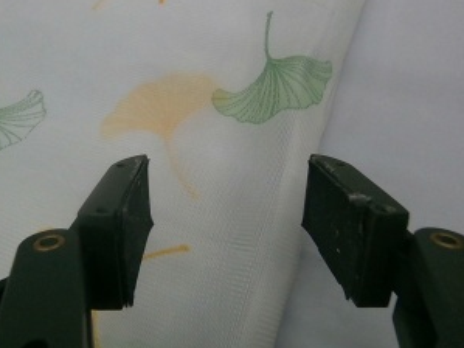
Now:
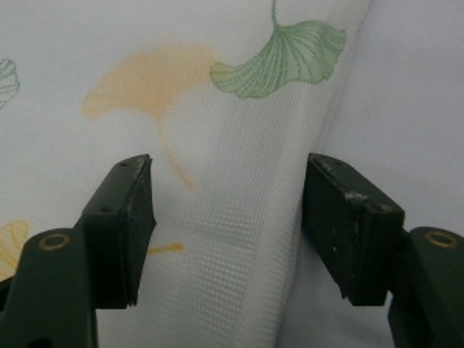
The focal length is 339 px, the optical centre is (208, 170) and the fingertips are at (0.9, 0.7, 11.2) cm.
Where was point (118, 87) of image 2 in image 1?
[131, 112]
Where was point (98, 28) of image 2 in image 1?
[114, 61]
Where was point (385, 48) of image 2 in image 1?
[367, 73]
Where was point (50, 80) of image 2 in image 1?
[73, 107]
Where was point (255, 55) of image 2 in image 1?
[251, 83]
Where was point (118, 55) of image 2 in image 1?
[132, 84]
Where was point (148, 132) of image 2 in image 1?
[158, 151]
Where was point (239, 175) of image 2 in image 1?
[237, 187]
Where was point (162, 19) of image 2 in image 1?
[169, 53]
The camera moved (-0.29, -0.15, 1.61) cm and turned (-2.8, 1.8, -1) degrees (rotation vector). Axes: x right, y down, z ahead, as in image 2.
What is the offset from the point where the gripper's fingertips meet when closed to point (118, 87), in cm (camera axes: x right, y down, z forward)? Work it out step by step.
Match in image 1: (131, 112)
Lens distortion: small
Without the rotation = (131, 112) rotated by (2.8, -1.8, 1) degrees = (120, 93)
Shift in y = 93 - 87 = 6 px, too small to triangulate
Depth ≈ 12.8 cm
Right of the camera = (x - centre x) × depth / focal length = (118 - 208) × 12.8 / 339 = -3.4 cm
Down from the camera = (y - centre y) × depth / focal length = (87 - 170) × 12.8 / 339 = -3.1 cm
Offset = (right, down, depth) - fingertips = (-3.4, -3.1, 12.8) - (0.9, 0.7, 11.2) = (-4.3, -3.8, 1.6) cm
Is that point where the fingertips would close? no
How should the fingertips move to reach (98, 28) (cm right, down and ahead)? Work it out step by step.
Match in image 1: (114, 61)
Lens distortion: small
Without the rotation = (114, 61) rotated by (2.8, -1.8, 1) degrees = (103, 40)
Shift in y = 40 - 28 = 12 px
Pixels from centre = 40 - 170 = -130 px
Depth = (focal length × move down - pixels from centre × move ahead) / shift = (339 × (-0.15) - (-130) × 1.61) / 12 = (-50.85 - (-209.3)) / 12 = 158.45 / 12 = 13.2 cm
Right of the camera = (x - centre x) × depth / focal length = (98 - 208) × 13.2 / 339 = -4.3 cm
Down from the camera = (y - centre y) × depth / focal length = (28 - 170) × 13.2 / 339 = -5.5 cm
Offset = (right, down, depth) - fingertips = (-4.3, -5.5, 13.2) - (0.9, 0.7, 11.2) = (-5.2, -6.2, 2.0) cm
Is that point where the fingertips would close? no
